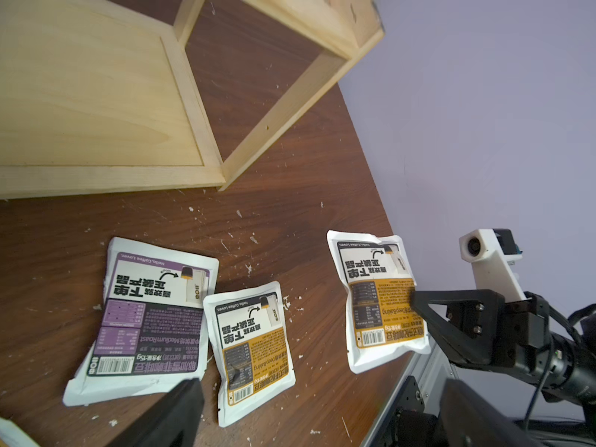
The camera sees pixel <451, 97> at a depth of 19.6 inches.
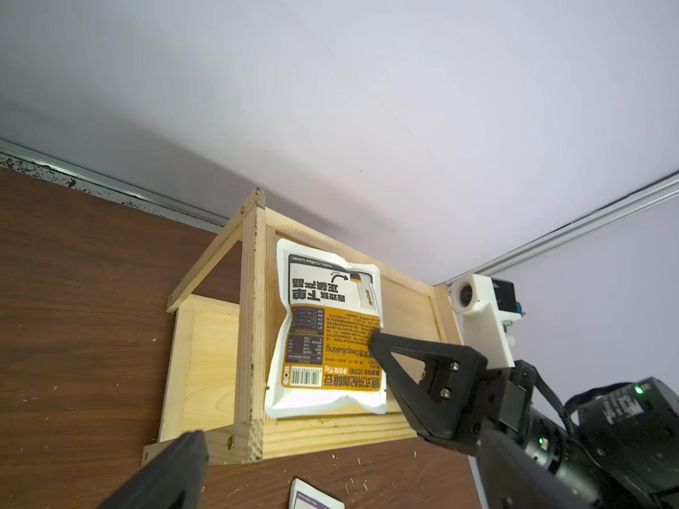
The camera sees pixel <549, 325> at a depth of 26.3 inches.
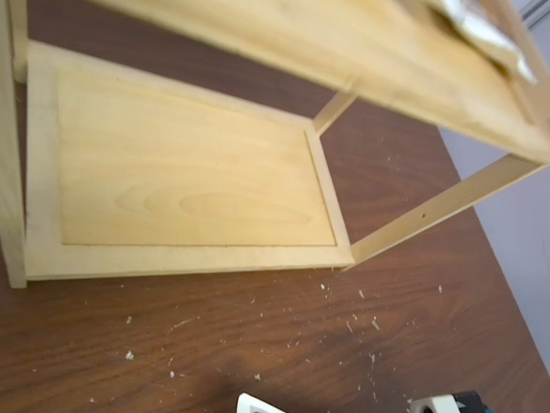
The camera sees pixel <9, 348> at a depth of 7.8 inches.
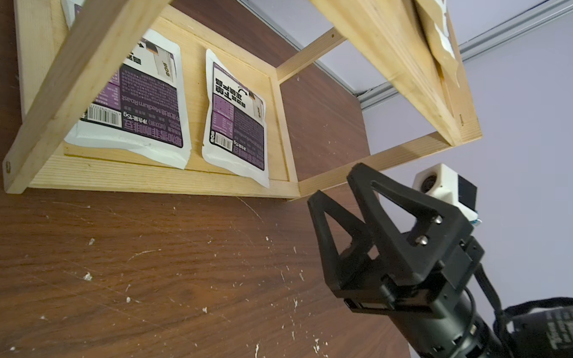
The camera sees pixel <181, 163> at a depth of 9.6 inches.
